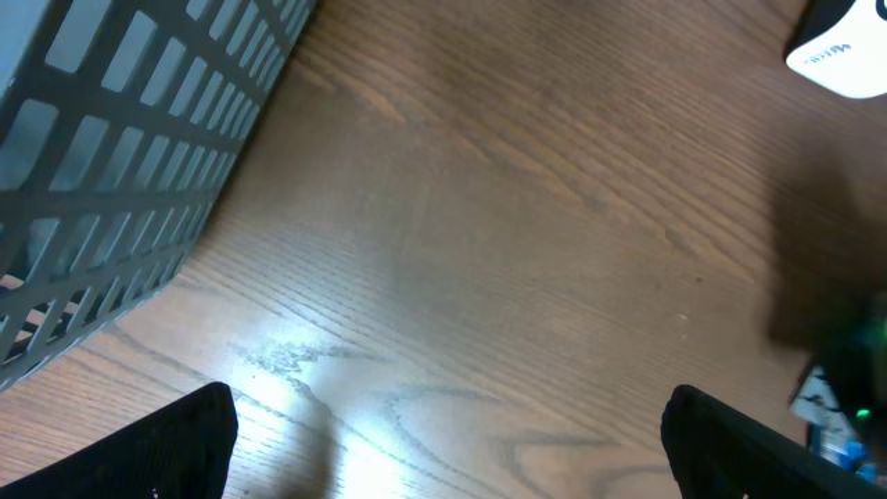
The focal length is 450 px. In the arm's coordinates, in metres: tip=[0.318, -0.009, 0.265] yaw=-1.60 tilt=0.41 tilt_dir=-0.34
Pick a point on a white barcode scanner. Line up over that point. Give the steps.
White barcode scanner: pixel (839, 43)
Spot straight below the gripper: (399, 269)
Offset right in the image: about 0.339 m
Offset up in the image: about 0.184 m
Image right, in the arm's axes = (cos(yaw), sin(yaw)) = (cos(-1.60), sin(-1.60)) = (-0.029, -1.000)
Image up, in the arm's axes = (-sin(yaw), cos(yaw)) = (1.000, -0.029)
Move = offset right * image right + offset up * image up = 0.339 * (-0.029, -1.000) + 0.184 * (1.000, -0.029) = (0.174, -0.344) m
Target = tip + move = (0.318, -0.009) + (0.174, -0.344) = (0.492, -0.353) m
Distance to move = sqrt(0.174^2 + (-0.344)^2) = 0.386 m
Lined up before moving (within 0.02 m)? 0.386 >= 0.02, so no
